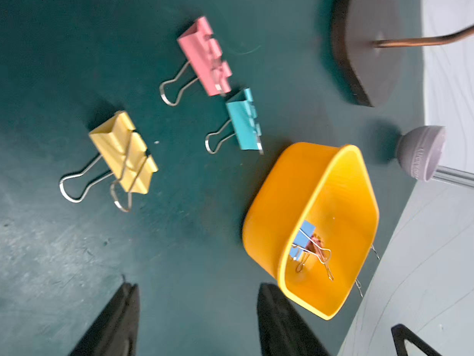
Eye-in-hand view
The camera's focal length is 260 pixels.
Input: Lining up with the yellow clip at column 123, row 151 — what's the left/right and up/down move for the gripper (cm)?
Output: 5.1 centimetres to the left and 1.2 centimetres up should do it.
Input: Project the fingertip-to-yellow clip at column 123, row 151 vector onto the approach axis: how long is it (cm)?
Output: I'd say 9.0 centimetres.
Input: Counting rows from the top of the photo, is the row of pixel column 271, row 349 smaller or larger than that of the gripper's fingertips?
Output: The row number is larger for pixel column 271, row 349.
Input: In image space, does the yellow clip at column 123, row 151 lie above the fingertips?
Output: Yes.
